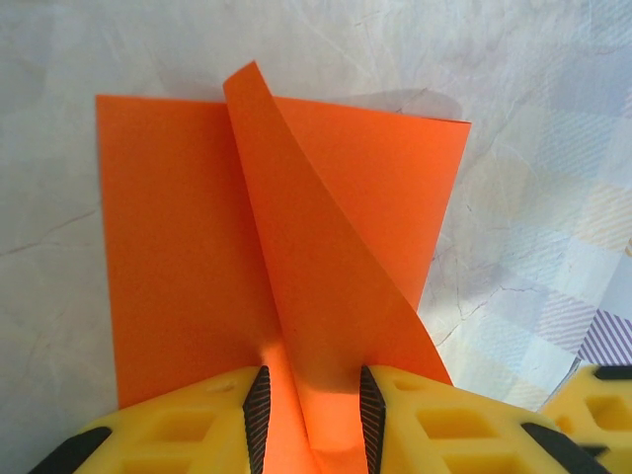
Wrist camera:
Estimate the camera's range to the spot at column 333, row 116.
Somewhere near 0.077 m.
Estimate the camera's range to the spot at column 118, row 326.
Somewhere near 0.064 m.
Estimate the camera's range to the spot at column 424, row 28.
Somewhere near 0.087 m.
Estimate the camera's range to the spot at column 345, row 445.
Somewhere near 0.112 m.
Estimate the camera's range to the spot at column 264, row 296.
Somewhere near 0.082 m.
